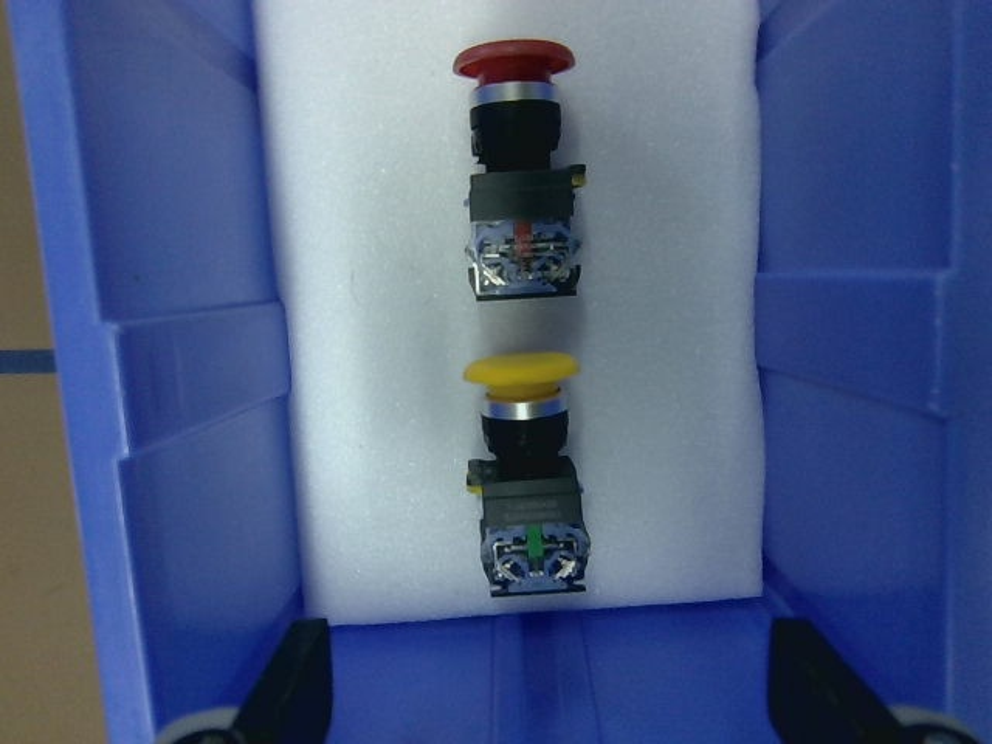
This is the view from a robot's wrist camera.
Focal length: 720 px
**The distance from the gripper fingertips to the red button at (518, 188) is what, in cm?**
13.0

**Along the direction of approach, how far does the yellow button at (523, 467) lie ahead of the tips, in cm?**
7.9

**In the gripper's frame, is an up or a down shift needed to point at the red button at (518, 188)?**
up

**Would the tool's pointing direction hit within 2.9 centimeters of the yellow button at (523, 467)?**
Yes.

